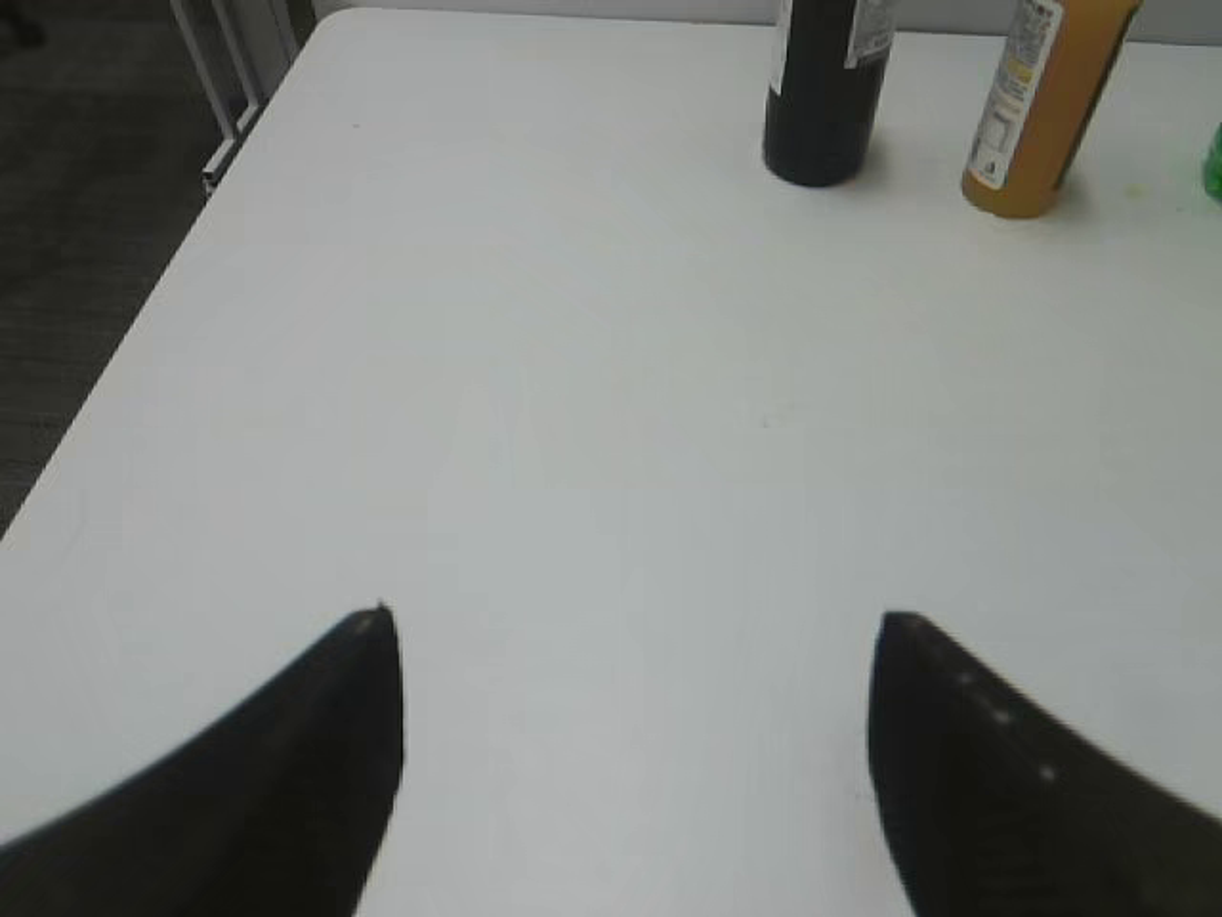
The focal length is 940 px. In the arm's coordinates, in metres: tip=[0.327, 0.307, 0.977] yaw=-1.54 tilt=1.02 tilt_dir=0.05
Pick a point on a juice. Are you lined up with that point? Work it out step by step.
Juice: pixel (1039, 117)
Going straight down, the gripper lands: below the picture
Offset right in the picture ≈ 0.202 m
Offset up in the picture ≈ 0.363 m
Picture right, in the arm's axes = (cos(yaw), sin(yaw)) = (cos(-1.54), sin(-1.54)) = (0.031, -1.000)
Picture up, in the arm's axes = (-sin(yaw), cos(yaw)) = (1.000, 0.031)
Move = offset right × picture right + offset up × picture up = 0.202 × (0.031, -1.000) + 0.363 × (1.000, 0.031) = (0.369, -0.191) m
Target = tip + move = (0.327, 0.307) + (0.369, -0.191) = (0.696, 0.116) m
Length of the move = √(0.369² + (-0.191)²) = 0.416 m
Lined up (within 0.02 m)? 0.416 ≥ 0.02, so no
